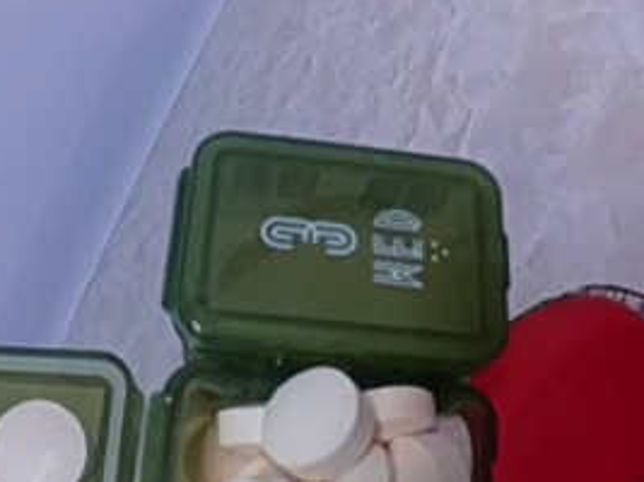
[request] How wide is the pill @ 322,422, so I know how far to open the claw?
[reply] 0.5in
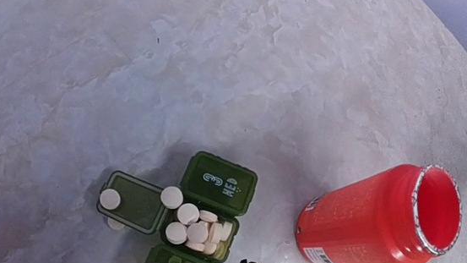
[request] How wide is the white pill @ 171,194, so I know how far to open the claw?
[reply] 0.5in
